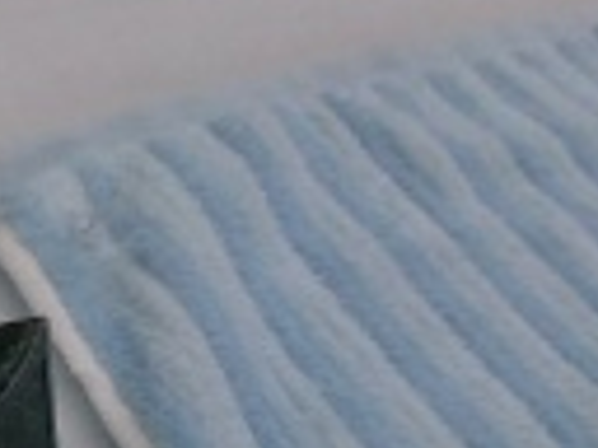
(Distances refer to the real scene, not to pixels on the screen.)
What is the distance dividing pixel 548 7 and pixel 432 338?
0.567ft

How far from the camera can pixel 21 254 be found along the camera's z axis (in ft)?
0.664

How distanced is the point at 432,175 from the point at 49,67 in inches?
3.86

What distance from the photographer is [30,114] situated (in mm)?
236

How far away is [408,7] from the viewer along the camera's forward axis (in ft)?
1.056

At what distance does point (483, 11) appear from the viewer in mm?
333

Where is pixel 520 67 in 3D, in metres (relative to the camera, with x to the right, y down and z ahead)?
(0.066, -0.046, 0.311)

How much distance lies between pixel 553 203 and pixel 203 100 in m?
0.093

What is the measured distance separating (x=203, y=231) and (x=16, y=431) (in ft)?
0.442

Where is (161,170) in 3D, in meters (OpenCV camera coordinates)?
(-0.031, -0.012, 0.232)

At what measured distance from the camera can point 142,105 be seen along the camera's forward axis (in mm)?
250

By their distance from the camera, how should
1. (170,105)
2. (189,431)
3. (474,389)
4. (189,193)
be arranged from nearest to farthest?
(189,431) < (474,389) < (189,193) < (170,105)

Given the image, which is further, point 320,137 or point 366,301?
point 320,137

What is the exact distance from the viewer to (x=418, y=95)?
0.284m

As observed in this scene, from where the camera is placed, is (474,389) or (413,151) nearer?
(474,389)

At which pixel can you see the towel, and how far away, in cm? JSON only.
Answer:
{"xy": [553, 389], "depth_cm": 21.3}

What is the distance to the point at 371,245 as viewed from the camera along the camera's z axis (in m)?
0.232

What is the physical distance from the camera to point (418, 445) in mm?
191
